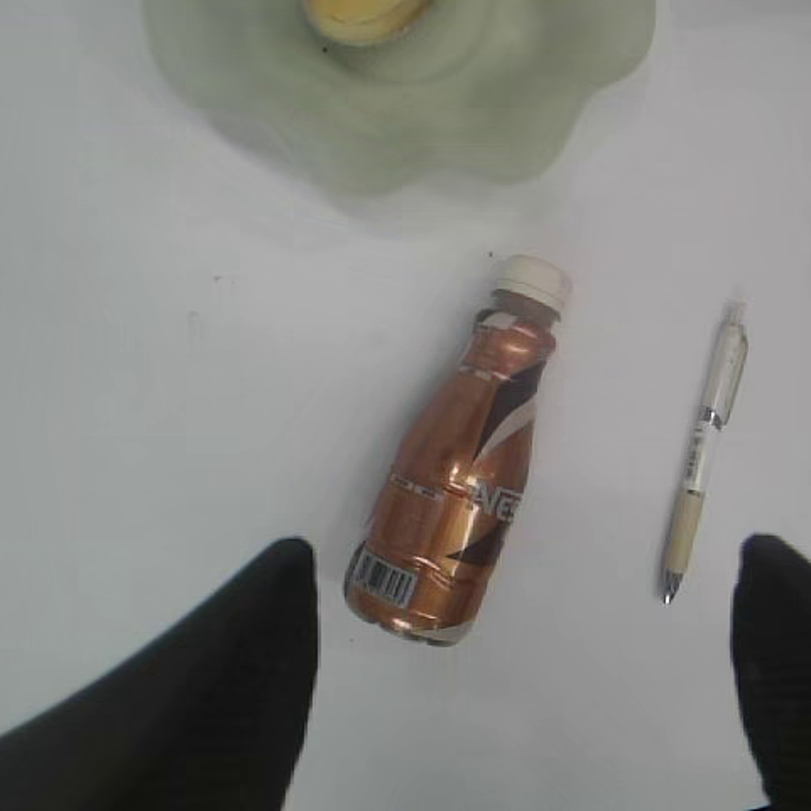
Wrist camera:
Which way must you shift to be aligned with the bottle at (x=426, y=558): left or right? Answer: left
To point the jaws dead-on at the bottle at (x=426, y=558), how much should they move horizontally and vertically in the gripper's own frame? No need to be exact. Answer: left: 4 cm; down: 11 cm
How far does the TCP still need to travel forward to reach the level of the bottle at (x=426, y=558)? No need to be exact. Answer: 18 cm
